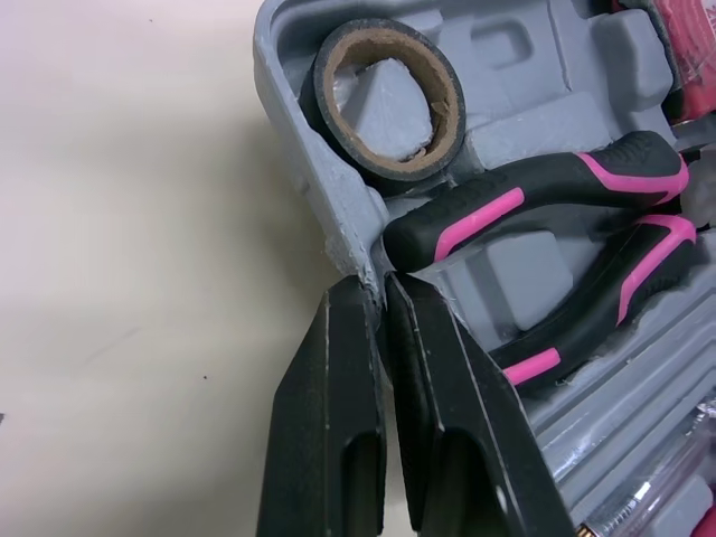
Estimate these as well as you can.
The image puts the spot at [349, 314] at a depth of 0.074 m.
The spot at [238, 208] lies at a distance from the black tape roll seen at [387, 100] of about 0.049 m.
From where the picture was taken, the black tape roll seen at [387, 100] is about 0.108 m away.
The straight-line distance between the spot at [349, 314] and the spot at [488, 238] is 0.061 m.
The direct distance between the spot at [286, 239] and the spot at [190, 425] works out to 0.052 m.
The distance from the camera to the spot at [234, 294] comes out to 0.115 m.
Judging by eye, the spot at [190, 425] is 0.106 m from the camera.
